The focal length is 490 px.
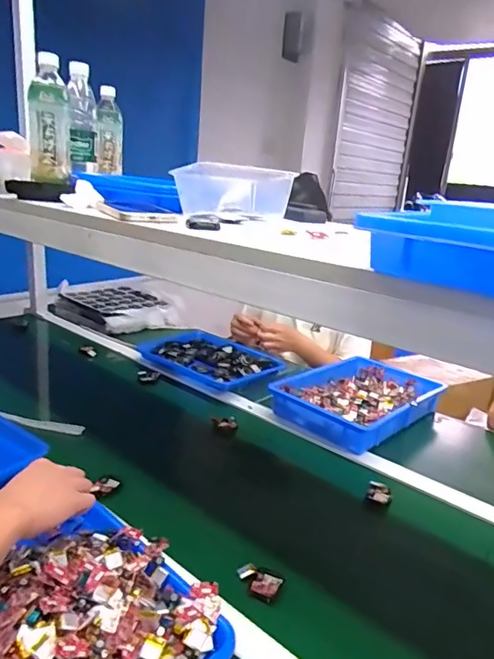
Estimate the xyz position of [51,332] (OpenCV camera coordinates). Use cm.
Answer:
(-59.5, 1.1, 150.0)

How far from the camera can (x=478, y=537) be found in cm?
71.2

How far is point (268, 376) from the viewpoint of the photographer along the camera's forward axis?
1.146 m

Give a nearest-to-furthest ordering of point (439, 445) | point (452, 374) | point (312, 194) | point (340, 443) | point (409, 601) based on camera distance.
point (409, 601)
point (340, 443)
point (439, 445)
point (312, 194)
point (452, 374)

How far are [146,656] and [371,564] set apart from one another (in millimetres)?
414

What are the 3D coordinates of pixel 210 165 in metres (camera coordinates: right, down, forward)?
(-0.051, -0.228, 0.686)

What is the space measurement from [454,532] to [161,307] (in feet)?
3.239

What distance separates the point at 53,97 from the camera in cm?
74.8

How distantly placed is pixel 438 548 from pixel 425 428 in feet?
1.197

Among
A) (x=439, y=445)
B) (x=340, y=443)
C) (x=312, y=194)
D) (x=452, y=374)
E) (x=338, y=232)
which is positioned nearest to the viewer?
(x=338, y=232)

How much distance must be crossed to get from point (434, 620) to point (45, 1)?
166.9cm

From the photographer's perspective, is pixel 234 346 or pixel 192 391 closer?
pixel 192 391

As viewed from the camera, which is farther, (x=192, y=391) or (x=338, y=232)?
(x=192, y=391)

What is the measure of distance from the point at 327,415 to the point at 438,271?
2.090 ft

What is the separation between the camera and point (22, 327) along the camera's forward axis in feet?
4.541

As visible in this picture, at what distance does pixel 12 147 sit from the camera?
1.184 m

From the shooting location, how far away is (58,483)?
0.539m

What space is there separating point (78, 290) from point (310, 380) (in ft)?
2.701

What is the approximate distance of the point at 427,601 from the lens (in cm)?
73.4

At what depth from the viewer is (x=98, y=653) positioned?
444 mm

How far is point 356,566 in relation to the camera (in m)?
0.766

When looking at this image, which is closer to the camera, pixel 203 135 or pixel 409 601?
pixel 409 601

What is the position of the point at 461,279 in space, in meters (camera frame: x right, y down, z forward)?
(0.145, -0.034, 0.332)
